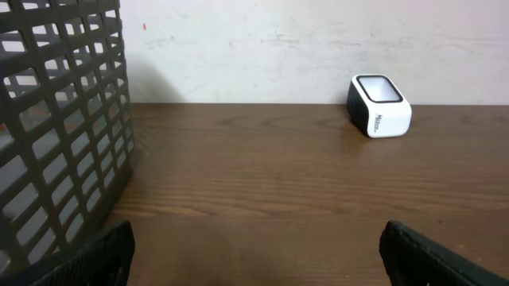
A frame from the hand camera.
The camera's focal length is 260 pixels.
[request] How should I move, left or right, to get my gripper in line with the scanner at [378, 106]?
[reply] right
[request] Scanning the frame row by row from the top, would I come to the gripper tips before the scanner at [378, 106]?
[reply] no
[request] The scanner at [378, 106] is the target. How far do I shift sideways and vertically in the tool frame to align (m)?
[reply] right by 0.220 metres and down by 0.072 metres
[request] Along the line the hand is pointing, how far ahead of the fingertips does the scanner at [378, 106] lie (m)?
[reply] roughly 0.372 metres
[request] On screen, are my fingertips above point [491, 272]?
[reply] yes
